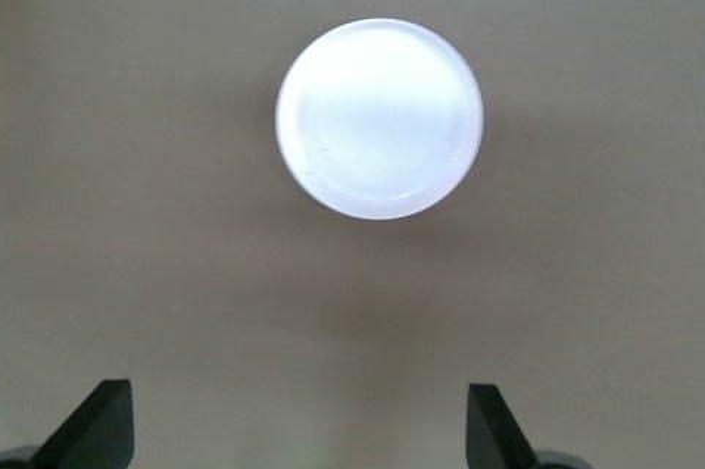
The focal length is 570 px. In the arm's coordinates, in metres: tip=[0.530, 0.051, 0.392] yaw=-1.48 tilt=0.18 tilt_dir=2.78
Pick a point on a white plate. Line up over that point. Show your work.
White plate: pixel (380, 119)
Where the gripper would land: (361, 139)
Offset right in the picture ≈ 0.018 m
Offset up in the picture ≈ 0.019 m
Picture right, in the arm's axes = (cos(yaw), sin(yaw)) = (cos(-1.48), sin(-1.48)) = (0.091, -0.996)
Picture up, in the arm's axes = (-sin(yaw), cos(yaw)) = (0.996, 0.091)
Move = offset right * picture right + offset up * picture up = 0.018 * (0.091, -0.996) + 0.019 * (0.996, 0.091) = (0.021, -0.016) m
Goal = tip + move = (0.530, 0.051) + (0.021, -0.016) = (0.551, 0.035) m
Distance to move = sqrt(0.021^2 + (-0.016)^2) = 0.026 m
Lined up already (within 0.02 m)? 0.026 >= 0.02, so no
